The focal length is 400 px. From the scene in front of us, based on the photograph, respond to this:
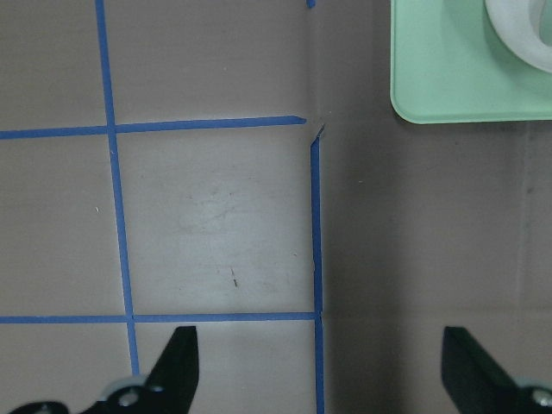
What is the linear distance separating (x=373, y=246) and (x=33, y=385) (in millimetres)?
483

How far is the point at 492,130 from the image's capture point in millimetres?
453

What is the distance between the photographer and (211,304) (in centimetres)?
49.9

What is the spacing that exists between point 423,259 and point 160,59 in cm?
38.7

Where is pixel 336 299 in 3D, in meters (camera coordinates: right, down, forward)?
(0.070, 0.115, 0.490)

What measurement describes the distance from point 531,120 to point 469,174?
0.088 m

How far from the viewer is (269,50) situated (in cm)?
45.3

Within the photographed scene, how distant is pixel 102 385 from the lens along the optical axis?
1.714 feet

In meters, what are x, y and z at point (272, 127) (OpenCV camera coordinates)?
(-0.008, -0.092, 0.464)

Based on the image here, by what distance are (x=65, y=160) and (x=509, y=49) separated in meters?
0.527

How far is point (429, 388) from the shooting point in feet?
1.638

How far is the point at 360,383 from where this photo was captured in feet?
1.651

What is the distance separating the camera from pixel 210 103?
0.464 meters

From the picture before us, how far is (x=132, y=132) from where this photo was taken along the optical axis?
474 mm

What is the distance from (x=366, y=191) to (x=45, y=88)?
0.400 metres

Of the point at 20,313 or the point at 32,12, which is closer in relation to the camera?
the point at 32,12

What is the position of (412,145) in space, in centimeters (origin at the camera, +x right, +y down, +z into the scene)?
(15.3, -7.0, 46.0)

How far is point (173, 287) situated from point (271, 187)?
17.6 centimetres

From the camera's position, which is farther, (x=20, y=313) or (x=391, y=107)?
(x=20, y=313)

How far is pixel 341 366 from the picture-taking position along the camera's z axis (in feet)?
1.645
